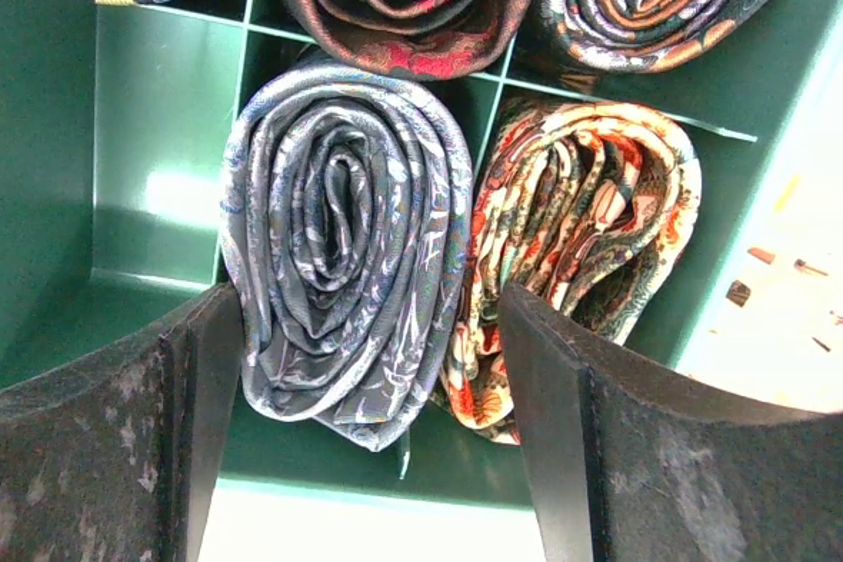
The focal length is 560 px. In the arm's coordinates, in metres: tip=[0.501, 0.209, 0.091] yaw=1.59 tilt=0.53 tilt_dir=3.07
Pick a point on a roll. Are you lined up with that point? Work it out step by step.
Roll: at (346, 208)
Spot straight below the gripper: (368, 296)
Offset right in the picture ≈ -0.006 m
Offset up in the picture ≈ 0.022 m
Picture right, in the arm's axes = (cos(yaw), sin(yaw)) = (cos(1.59), sin(1.59)) = (-0.019, 1.000)
Picture up, in the arm's axes = (-sin(yaw), cos(yaw)) = (-1.000, -0.019)
Move = offset right * picture right + offset up * picture up = -0.006 * (-0.019, 1.000) + 0.022 * (-1.000, -0.019) = (-0.022, -0.006) m
New position = tip + move = (0.501, 0.209) + (-0.022, -0.006) = (0.479, 0.203) m
Length of the move = sqrt((-0.022)^2 + (-0.006)^2) = 0.023 m
Lined up (within 0.02 m)? 0.023 >= 0.02, so no
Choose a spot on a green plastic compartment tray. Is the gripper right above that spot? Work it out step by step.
Green plastic compartment tray: at (79, 117)
Spot straight below the gripper: (368, 296)
Offset right in the picture ≈ -0.091 m
Offset up in the picture ≈ 0.043 m
Picture right, in the arm's axes = (cos(yaw), sin(yaw)) = (cos(1.59), sin(1.59)) = (-0.019, 1.000)
Picture up, in the arm's axes = (-sin(yaw), cos(yaw)) = (-1.000, -0.019)
Move = offset right * picture right + offset up * picture up = -0.091 * (-0.019, 1.000) + 0.043 * (-1.000, -0.019) = (-0.041, -0.092) m
New position = tip + move = (0.501, 0.209) + (-0.041, -0.092) = (0.460, 0.117) m
Length of the move = sqrt((-0.041)^2 + (-0.092)^2) = 0.101 m
Lined up (within 0.02 m)? 0.101 >= 0.02, so no
